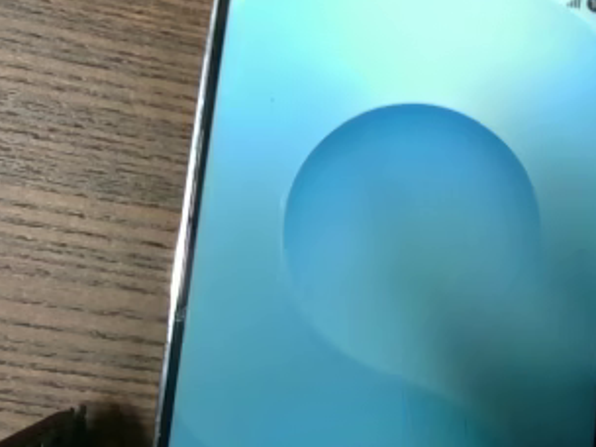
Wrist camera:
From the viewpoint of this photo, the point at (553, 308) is 99 millimetres away.
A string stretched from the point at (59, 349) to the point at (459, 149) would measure 70 millimetres.
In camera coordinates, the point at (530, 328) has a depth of 99 millimetres.
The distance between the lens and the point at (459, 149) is 99 millimetres.
